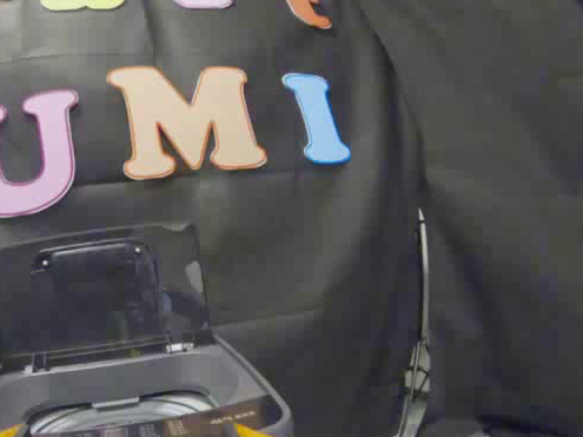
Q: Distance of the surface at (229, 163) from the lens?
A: 32.4in
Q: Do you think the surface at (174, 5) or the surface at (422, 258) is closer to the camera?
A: the surface at (174, 5)
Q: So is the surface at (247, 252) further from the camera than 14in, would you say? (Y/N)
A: Y
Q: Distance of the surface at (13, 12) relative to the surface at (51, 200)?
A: 24.3in
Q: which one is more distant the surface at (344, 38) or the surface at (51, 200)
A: the surface at (344, 38)
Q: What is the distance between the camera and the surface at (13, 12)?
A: 26.1in
